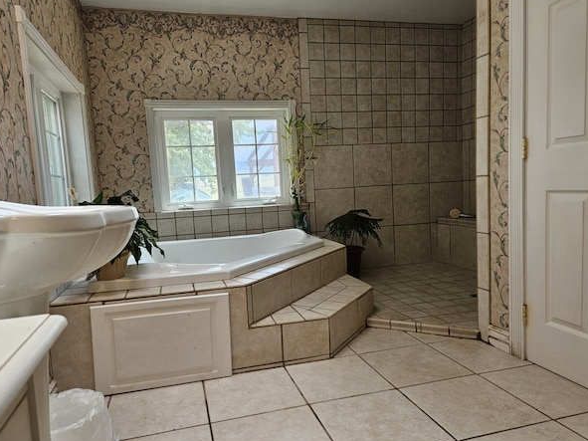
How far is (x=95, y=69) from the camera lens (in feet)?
10.3

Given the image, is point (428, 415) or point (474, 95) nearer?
point (428, 415)

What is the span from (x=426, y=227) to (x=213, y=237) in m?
2.18

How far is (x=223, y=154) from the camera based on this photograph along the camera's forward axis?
353cm

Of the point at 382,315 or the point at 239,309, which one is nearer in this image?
the point at 239,309

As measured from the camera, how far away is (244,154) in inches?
142

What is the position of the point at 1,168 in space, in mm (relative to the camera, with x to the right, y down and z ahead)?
(-1103, -195, 1433)

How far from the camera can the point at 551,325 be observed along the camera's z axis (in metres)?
1.79

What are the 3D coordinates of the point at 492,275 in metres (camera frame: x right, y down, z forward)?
(1.06, 0.29, 2.08)

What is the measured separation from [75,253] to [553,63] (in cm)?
195

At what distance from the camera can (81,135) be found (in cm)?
280

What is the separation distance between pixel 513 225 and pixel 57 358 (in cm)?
225

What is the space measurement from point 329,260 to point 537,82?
1.61m

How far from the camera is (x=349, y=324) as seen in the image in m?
2.25

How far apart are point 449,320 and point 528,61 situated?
149 centimetres

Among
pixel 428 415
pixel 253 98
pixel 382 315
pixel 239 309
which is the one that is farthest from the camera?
pixel 253 98

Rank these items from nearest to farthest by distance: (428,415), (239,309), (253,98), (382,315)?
(428,415)
(239,309)
(382,315)
(253,98)

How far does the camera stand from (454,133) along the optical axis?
400 cm

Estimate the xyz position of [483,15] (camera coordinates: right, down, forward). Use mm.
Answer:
(979, -1062, 1988)

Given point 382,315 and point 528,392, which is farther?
point 382,315

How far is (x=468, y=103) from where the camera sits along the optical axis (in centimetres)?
390

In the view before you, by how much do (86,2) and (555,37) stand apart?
10.6 ft

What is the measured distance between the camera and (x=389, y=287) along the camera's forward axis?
322cm
